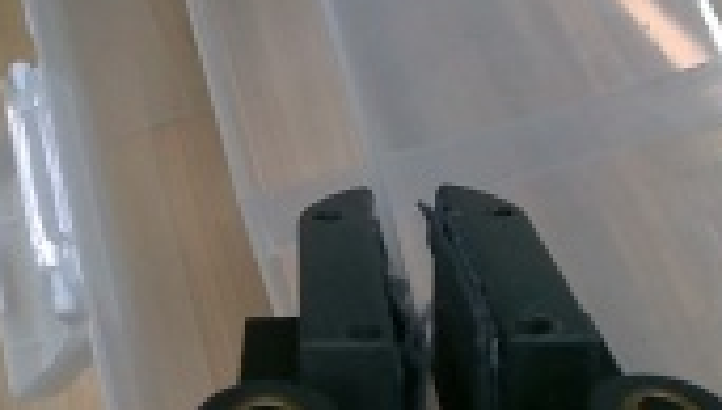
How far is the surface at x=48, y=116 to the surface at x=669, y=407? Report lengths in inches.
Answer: Around 6.4 inches.
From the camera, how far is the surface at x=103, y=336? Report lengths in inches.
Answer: Around 7.2 inches.
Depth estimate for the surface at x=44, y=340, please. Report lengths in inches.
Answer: Around 8.4 inches.
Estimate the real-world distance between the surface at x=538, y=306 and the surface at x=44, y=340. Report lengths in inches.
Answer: Around 6.3 inches.
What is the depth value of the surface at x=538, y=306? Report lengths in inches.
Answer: Around 3.2 inches.
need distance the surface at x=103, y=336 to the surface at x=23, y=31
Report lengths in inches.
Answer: Around 7.2 inches.
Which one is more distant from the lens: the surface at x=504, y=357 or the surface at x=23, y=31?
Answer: The surface at x=23, y=31.
